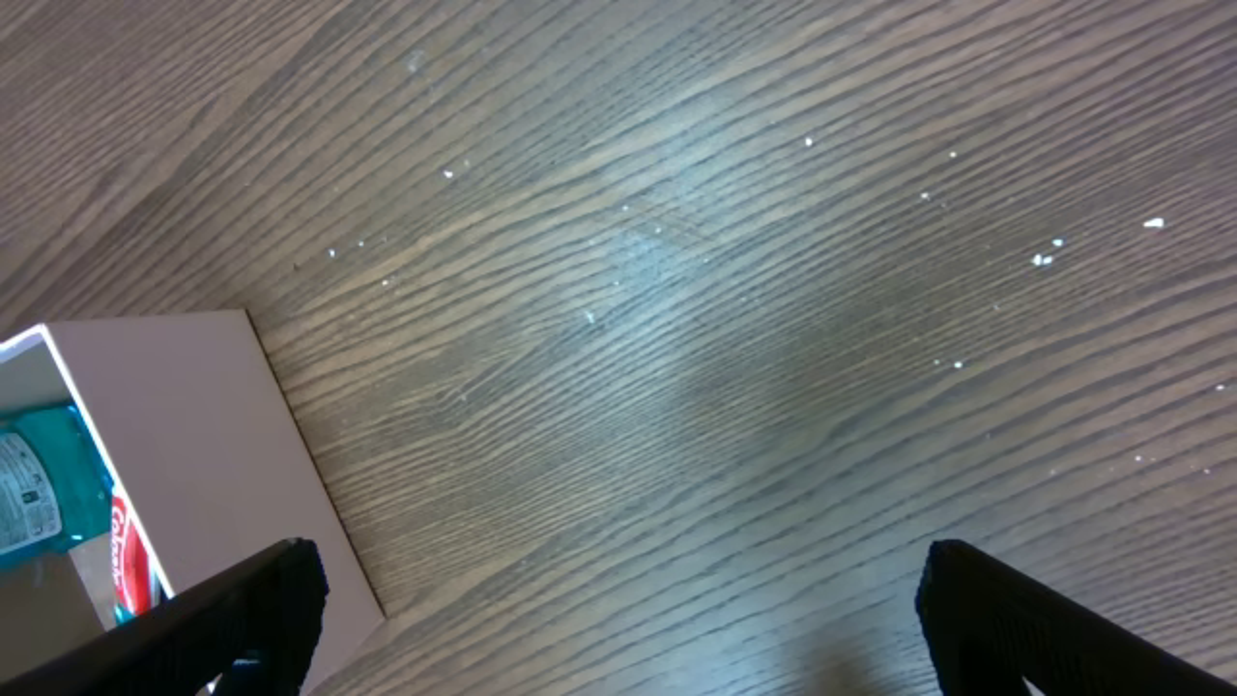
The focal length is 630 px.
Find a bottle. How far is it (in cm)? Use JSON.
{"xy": [53, 474], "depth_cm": 32.6}
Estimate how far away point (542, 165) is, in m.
0.297
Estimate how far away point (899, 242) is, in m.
0.271
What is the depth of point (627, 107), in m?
0.287
